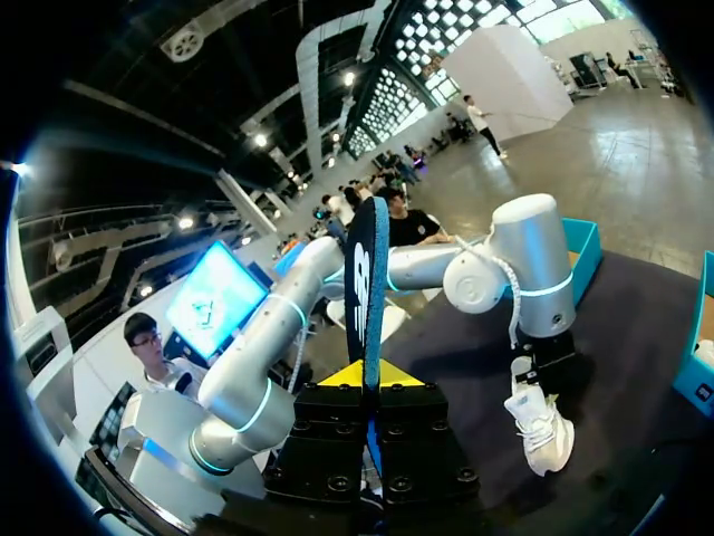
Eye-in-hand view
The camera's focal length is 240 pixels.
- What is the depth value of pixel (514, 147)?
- It's roughly 4.0 meters from the lens.
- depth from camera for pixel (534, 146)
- 3.4 meters from the camera.
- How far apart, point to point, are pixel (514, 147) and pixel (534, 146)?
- Around 0.7 meters, point to point.
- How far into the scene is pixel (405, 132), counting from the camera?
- 6.7 meters.
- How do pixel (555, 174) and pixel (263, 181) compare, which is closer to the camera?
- Going with pixel (555, 174).
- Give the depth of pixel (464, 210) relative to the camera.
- That's 3.5 meters.
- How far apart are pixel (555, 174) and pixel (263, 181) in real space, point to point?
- Roughly 7.8 meters in a straight line.
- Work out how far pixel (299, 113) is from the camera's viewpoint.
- About 5.5 meters from the camera.
